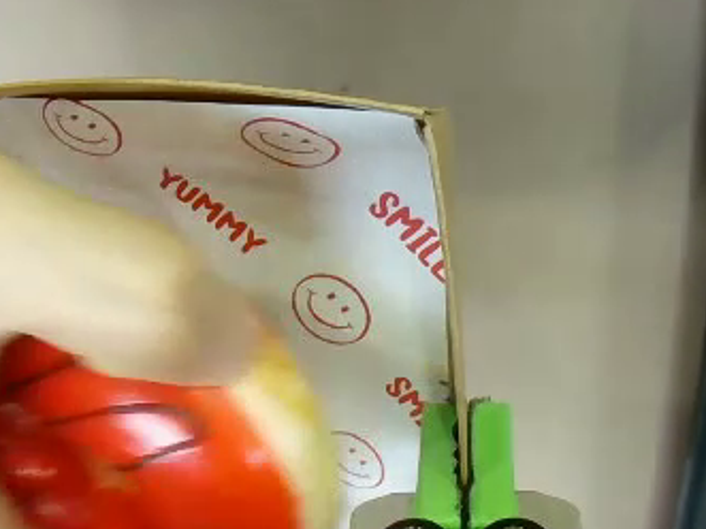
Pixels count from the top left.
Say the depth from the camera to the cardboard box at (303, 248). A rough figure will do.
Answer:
Around 142 mm.
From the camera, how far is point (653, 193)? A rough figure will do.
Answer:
Looks like 293 mm.
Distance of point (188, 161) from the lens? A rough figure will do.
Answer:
Close to 137 mm.
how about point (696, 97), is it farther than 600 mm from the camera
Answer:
nope
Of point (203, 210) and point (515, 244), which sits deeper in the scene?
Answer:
Point (515, 244) is further.
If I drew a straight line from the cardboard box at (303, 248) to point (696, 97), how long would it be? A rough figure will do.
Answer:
Straight line: 203 mm.
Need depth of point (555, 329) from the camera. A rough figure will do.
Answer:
Depth: 329 mm.
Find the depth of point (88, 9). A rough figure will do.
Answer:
Depth: 318 mm.
